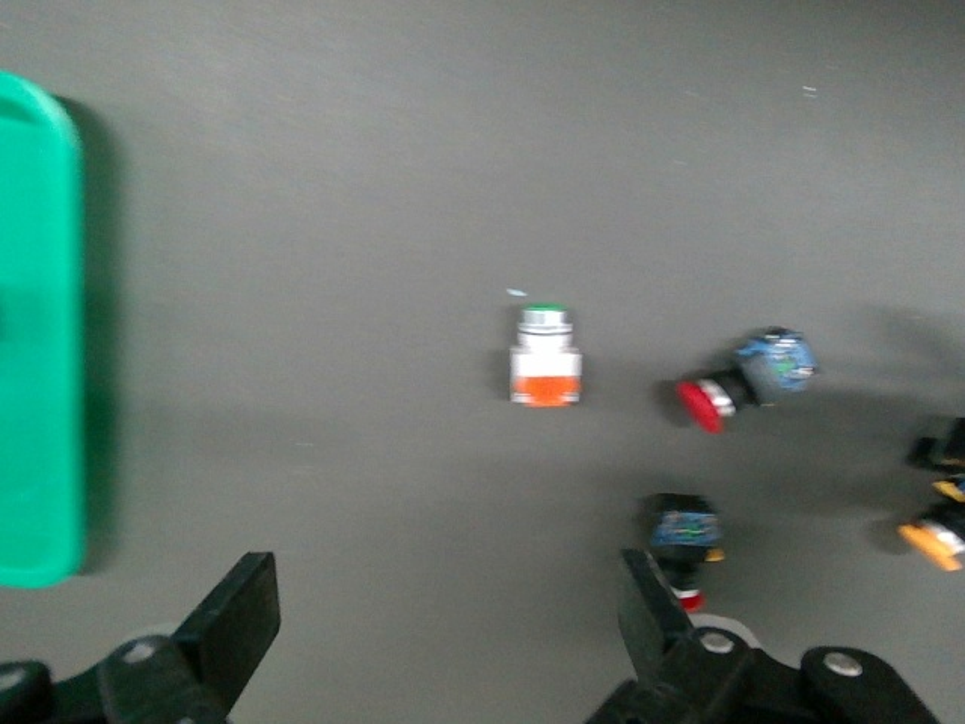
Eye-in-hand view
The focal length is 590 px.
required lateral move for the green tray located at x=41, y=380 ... left
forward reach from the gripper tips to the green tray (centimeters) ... 23.3
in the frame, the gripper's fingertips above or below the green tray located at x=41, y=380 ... below
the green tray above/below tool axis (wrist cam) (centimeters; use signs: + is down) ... -3.3
